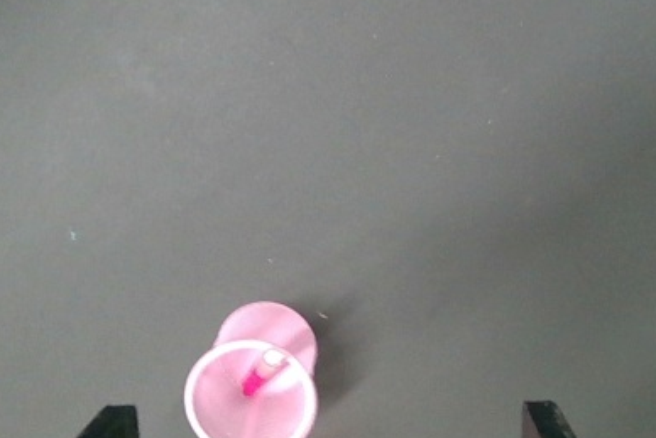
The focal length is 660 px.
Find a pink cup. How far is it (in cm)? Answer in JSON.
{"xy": [251, 391], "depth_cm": 52.2}
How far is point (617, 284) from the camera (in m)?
0.550
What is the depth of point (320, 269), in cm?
53.8
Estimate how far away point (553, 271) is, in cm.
54.6
